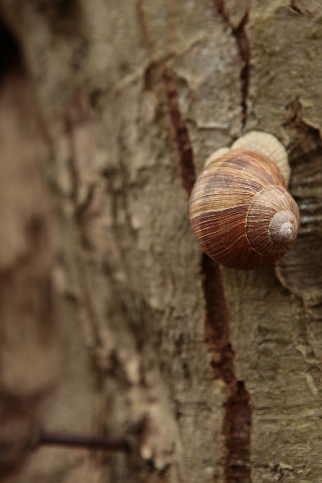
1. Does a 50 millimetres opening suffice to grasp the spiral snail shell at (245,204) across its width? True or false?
true
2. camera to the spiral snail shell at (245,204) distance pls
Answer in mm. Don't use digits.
one hundred fifty millimetres
